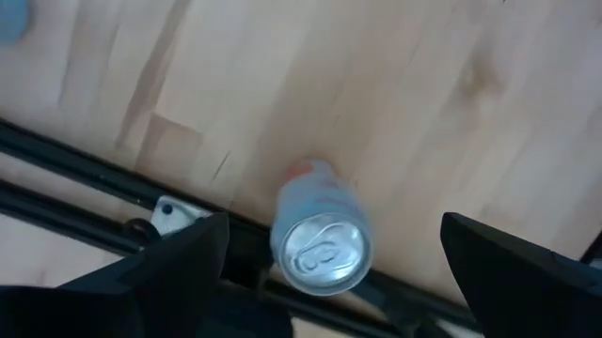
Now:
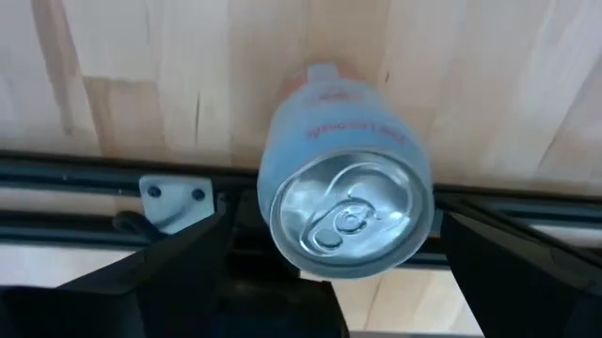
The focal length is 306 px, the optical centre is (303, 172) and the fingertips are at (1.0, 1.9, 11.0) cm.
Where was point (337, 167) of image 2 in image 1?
[328, 222]
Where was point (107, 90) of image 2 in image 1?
[165, 128]
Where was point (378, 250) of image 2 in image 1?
[334, 280]
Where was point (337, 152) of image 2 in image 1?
[332, 214]
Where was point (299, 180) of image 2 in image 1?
[304, 224]
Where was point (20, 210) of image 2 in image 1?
[38, 191]
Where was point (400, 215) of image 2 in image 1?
[353, 259]
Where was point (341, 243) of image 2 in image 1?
[316, 268]
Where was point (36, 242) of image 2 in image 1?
[48, 226]
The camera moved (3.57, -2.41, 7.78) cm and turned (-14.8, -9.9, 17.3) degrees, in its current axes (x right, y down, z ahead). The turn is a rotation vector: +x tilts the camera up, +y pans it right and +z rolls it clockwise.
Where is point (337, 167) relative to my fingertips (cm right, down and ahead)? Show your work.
In image 1: (328, 222)
Lens distortion: small
With the camera's turn undone = (328, 222) rotated by (14.8, 9.9, -17.3) degrees = (384, 126)
Parallax in x = 384 - 337 = 47 px
Pixels from centre = 384 - 303 = 81 px
Depth = (focal length × move right - pixels from centre × move ahead) / parallax = (306 × 3.57 - 81 × 7.78) / 47 = (1092.42 - 630.18) / 47 = 462.24 / 47 = 9.8 cm
Right of the camera = (x - centre x) × depth / focal length = (337 - 303) × 9.8 / 306 = 1.1 cm
Down from the camera = (y - centre y) × depth / focal length = (167 - 172) × 9.8 / 306 = -0.2 cm
Offset = (right, down, depth) - fingertips = (1.1, -0.2, 9.8) - (1.0, 1.9, 11.0) = (0.1, -2.1, -1.2) cm
Between the fingers? no
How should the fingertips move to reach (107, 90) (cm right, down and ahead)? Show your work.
In image 1: (165, 128)
Lens distortion: small
With the camera's turn undone = (165, 128) rotated by (14.8, 9.9, -17.3) degrees = (200, 85)
Parallax in x = 200 - 107 = 93 px
Pixels from centre = 200 - 303 = -103 px
Depth = (focal length × move right - pixels from centre × move ahead) / parallax = (306 × 3.57 - (-103) × 7.78) / 93 = (1092.42 - (-801.34)) / 93 = 1893.76 / 93 = 20.4 cm
Right of the camera ≈ -13.3 cm
Down from the camera ≈ -5.5 cm
Offset = (right, down, depth) - fingertips = (-13.3, -5.5, 20.4) - (1.0, 1.9, 11.0) = (-14.3, -7.4, 9.4) cm
Between the fingers? no
